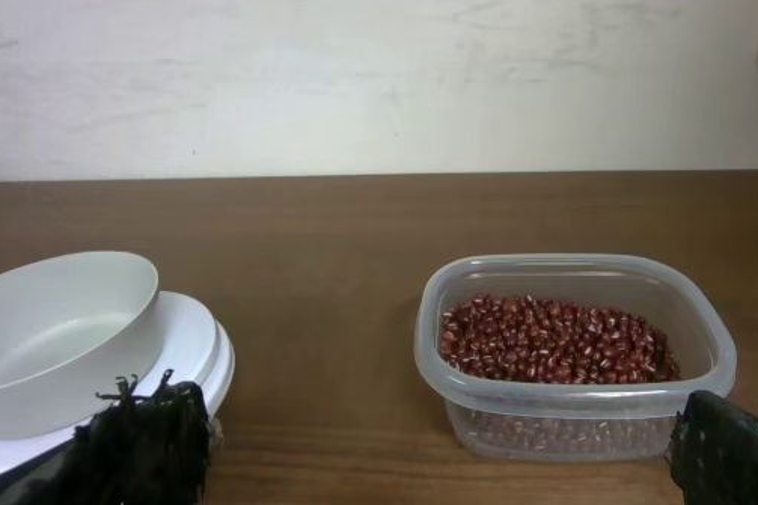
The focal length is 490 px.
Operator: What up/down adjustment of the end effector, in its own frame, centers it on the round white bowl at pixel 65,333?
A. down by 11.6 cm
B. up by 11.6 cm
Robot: A. down by 11.6 cm
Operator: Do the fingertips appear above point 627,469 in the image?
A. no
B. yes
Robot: B. yes
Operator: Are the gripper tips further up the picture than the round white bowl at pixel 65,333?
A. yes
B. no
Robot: B. no
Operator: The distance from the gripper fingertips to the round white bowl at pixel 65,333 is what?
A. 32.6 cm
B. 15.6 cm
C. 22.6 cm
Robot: A. 32.6 cm
